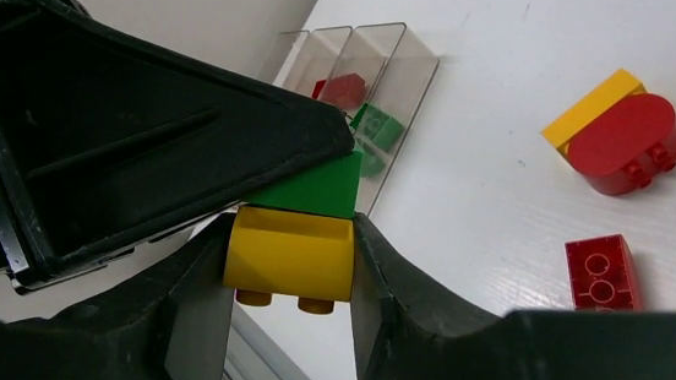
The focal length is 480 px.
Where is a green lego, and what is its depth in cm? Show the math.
Location: (371, 124)
Edge pixels: (369, 140), (385, 113)
Apparent size = sqrt((385 - 369)**2 + (140 - 113)**2) = 31 px
Real size ~ 2.9 cm
Distance = focal length * real size / apparent size = 480 * 2.9 / 31 = 44.9 cm
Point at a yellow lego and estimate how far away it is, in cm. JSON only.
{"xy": [622, 85], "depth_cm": 30.3}
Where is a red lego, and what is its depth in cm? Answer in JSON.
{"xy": [600, 262], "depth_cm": 27.9}
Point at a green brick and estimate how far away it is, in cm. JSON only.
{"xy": [326, 189], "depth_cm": 13.2}
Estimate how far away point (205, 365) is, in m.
0.10
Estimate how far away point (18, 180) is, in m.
0.11
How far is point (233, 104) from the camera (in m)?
0.12
